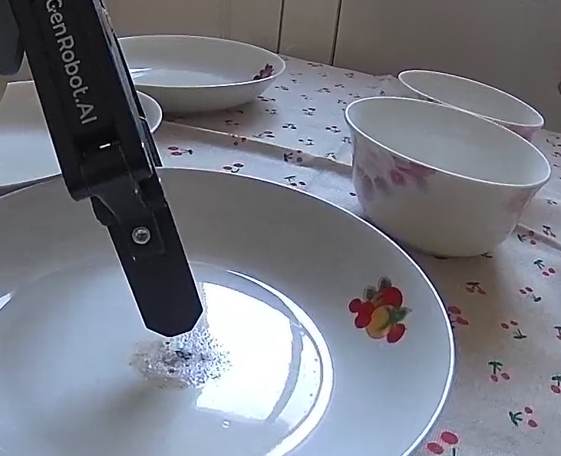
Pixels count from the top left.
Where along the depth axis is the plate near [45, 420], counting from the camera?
0.137 meters
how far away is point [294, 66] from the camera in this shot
0.605 meters
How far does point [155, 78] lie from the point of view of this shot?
0.499 meters
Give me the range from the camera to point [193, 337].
0.176 meters
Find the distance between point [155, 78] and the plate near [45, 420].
0.410 meters
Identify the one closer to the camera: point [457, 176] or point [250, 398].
point [250, 398]
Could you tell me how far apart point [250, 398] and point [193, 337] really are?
0.031 meters
